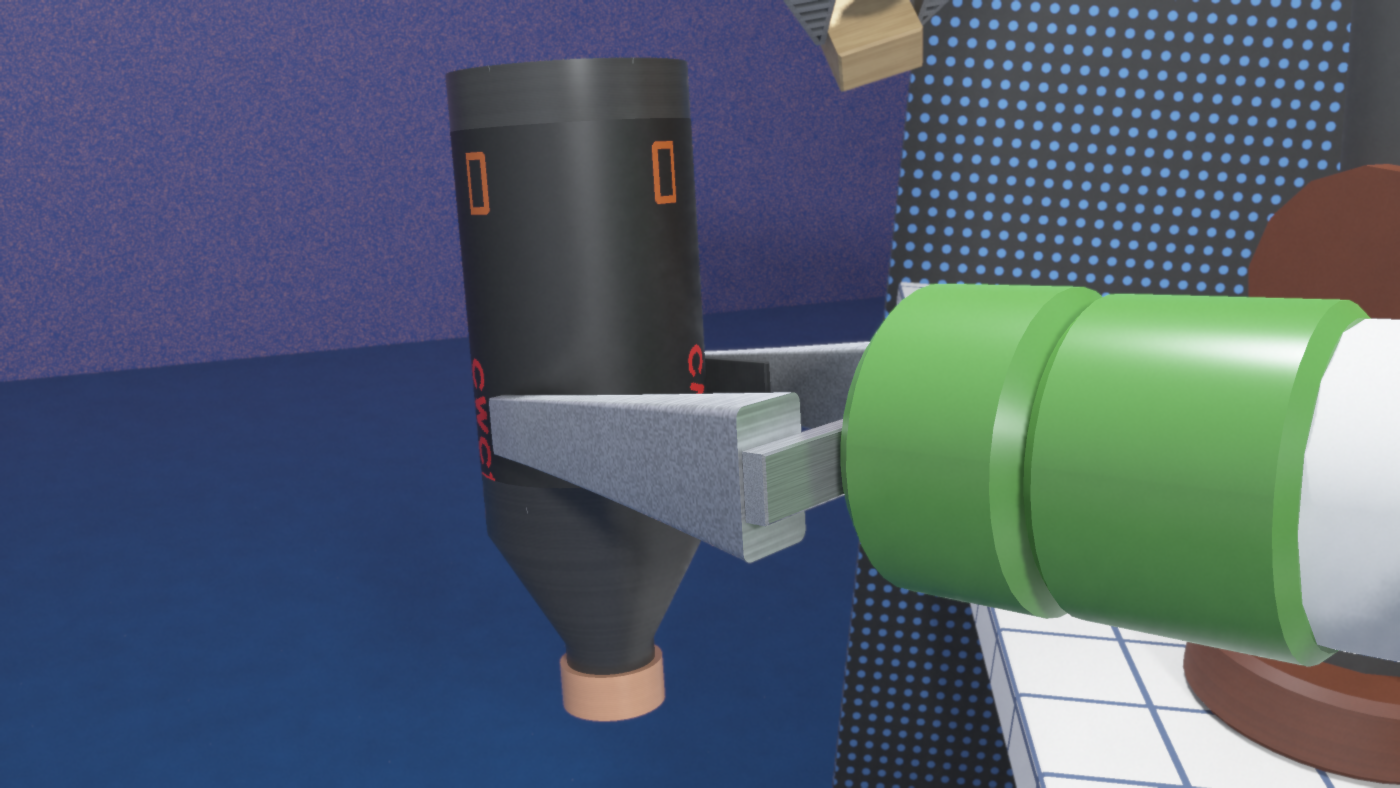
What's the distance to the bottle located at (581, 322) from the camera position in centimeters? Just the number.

32.6

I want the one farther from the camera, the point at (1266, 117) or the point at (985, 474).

point at (1266, 117)

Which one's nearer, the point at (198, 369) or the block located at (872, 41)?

block located at (872, 41)

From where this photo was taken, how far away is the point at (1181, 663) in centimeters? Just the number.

57.6

